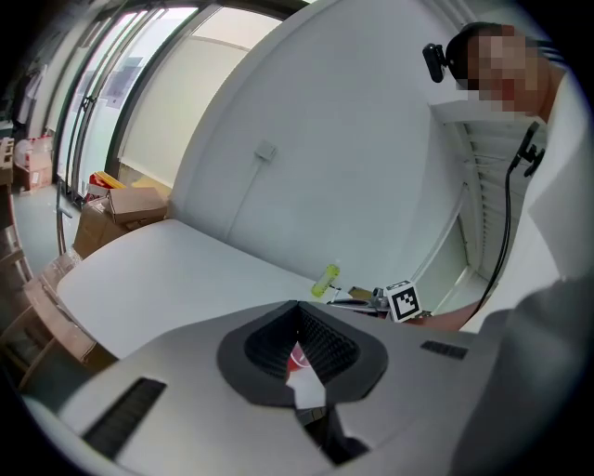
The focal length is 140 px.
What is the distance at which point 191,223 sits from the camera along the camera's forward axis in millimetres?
673

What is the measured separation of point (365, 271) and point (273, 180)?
0.978m

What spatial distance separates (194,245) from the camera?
0.530 meters

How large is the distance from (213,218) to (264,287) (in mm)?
469

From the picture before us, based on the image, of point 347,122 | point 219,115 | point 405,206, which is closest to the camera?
point 219,115

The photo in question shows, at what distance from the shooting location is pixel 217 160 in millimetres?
589

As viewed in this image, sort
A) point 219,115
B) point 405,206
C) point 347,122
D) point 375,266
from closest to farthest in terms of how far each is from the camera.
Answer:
point 219,115 → point 347,122 → point 405,206 → point 375,266

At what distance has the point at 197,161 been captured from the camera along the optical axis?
0.560m

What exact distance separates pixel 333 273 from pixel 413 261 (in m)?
1.254

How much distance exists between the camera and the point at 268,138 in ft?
1.969

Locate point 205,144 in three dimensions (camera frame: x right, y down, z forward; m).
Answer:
(-0.445, -0.445, 0.538)

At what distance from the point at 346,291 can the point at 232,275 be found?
3.172ft

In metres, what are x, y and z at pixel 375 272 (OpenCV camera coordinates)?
(0.691, 0.328, 1.123)

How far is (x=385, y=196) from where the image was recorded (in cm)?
85.1

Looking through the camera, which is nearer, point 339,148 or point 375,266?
point 339,148

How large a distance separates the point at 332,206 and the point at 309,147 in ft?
1.166

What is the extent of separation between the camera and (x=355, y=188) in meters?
0.787

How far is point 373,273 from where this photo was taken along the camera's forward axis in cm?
112.2

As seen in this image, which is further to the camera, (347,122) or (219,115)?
(347,122)

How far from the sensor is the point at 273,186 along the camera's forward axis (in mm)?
699

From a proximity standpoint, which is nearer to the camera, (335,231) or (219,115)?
(219,115)

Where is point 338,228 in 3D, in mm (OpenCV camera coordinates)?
(260, -48, 864)

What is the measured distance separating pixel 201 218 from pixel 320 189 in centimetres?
67.7
